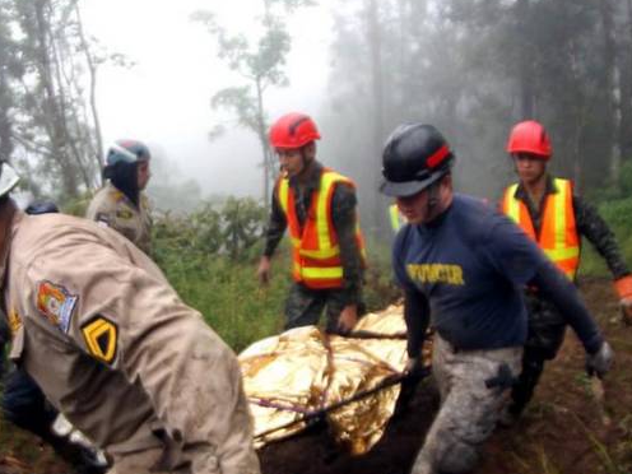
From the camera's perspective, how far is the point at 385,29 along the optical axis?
39.2 m

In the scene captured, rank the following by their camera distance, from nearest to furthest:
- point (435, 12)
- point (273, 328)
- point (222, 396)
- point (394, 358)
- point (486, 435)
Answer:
point (222, 396) < point (486, 435) < point (394, 358) < point (273, 328) < point (435, 12)

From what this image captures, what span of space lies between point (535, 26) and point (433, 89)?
1281cm

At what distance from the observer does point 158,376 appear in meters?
1.40

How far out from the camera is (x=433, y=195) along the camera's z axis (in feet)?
9.39

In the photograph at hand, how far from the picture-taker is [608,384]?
4.99m

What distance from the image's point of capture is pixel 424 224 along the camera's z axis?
2976 millimetres

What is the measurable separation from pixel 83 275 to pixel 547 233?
2895mm

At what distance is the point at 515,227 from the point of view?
2.86m

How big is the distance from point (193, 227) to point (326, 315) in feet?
20.0

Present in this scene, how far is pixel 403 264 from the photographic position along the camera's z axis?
10.4 ft

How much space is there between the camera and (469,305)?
294cm

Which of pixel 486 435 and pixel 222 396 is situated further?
pixel 486 435

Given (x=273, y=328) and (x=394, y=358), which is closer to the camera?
(x=394, y=358)

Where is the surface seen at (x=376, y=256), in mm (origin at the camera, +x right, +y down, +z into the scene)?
(1018, 362, 13337)

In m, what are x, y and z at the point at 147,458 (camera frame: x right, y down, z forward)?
(-0.44, 0.59, 1.89)

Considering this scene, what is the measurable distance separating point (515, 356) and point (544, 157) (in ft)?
3.97

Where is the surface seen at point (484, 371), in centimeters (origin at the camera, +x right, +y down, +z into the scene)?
(64, 52, 296)

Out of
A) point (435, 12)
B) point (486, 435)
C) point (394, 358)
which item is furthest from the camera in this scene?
point (435, 12)

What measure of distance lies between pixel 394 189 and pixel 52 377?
1519 mm

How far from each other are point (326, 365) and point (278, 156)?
1.30 metres

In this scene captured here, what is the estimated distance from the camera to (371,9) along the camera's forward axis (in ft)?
122

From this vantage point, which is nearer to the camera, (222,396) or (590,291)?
(222,396)
